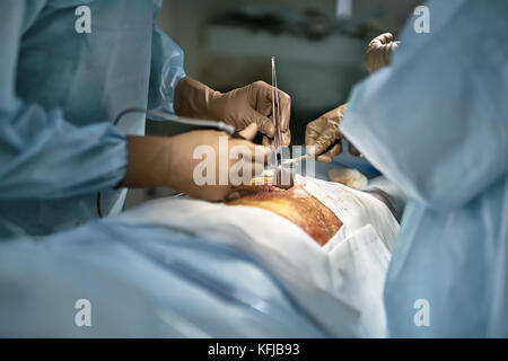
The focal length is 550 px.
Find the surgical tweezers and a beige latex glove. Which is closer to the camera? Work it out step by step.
Surgical tweezers: pixel (279, 137), depth ≈ 84.7 cm
Beige latex glove: pixel (182, 161), depth ≈ 69.1 cm
Compare the depths: 69.1 < 84.7
Answer: beige latex glove
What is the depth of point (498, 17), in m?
0.54
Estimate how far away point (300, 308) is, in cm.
61.3
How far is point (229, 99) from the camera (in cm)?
94.8
